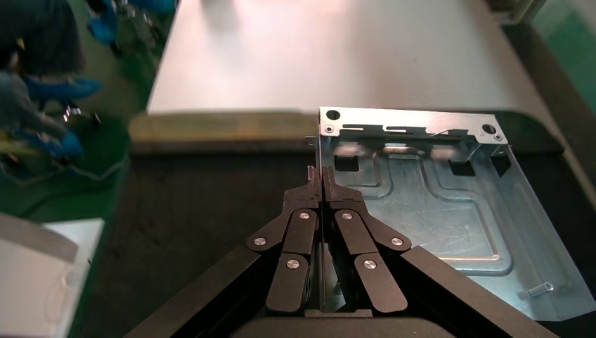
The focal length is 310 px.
distance from the surface at (245, 15) to the surface at (96, 148) is roughly 45.3 inches
The surface at (153, 19) and the surface at (383, 196) are 81.2 inches apart.
For the surface at (351, 28) versus the surface at (96, 148), the deeper object is the surface at (96, 148).
The camera sees the surface at (383, 196) at a depth of 6.9 inches.
Measured from the camera, the surface at (58, 198) is 49.2 inches away.
The vector from the surface at (58, 198) to the surface at (192, 248) has a length of 51.8 inches.
The distance between the lens and the surface at (192, 248) is 11.2 inches.
Along the optical axis, the surface at (153, 19) is offset behind the surface at (245, 15) by 47.2 inches.
